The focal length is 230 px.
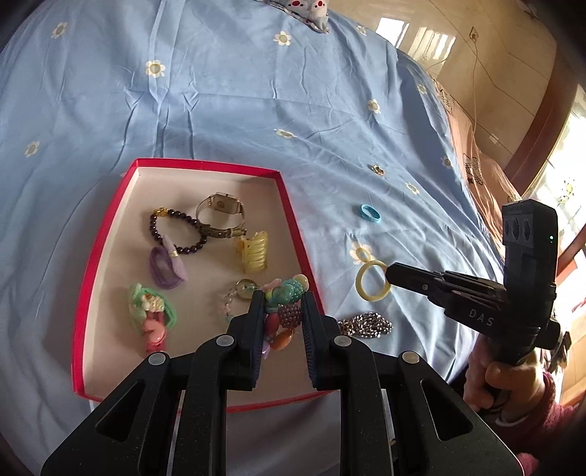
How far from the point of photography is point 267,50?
40.6 centimetres

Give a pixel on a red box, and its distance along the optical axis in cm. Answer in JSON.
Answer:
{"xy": [205, 163], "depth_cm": 28.3}

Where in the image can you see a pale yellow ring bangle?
(359, 283)

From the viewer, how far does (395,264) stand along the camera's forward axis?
0.182 m

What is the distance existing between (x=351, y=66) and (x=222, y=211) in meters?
0.582

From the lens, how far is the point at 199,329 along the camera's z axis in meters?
0.174

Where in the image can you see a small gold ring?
(377, 168)

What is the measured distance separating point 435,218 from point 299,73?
476 mm

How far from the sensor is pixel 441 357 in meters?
0.201

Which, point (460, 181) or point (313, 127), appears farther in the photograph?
point (460, 181)

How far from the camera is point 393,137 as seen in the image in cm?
58.3

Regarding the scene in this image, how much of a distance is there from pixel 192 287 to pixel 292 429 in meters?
0.154

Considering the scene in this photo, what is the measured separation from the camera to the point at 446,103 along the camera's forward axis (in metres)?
0.699

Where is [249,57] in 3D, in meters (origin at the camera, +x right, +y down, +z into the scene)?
(-0.077, -0.433, 0.399)

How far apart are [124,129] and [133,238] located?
0.283 metres

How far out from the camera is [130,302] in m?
0.154

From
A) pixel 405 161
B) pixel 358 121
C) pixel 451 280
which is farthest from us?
pixel 405 161

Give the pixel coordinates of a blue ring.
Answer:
(376, 218)

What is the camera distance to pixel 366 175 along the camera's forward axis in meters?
0.417

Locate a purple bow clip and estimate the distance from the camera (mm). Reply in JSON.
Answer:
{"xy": [167, 269], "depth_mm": 189}

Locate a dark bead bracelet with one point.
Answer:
(175, 228)

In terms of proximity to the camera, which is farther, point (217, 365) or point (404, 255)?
point (404, 255)

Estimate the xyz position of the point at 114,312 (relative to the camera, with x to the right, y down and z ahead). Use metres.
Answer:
(-0.149, 0.063, 0.152)
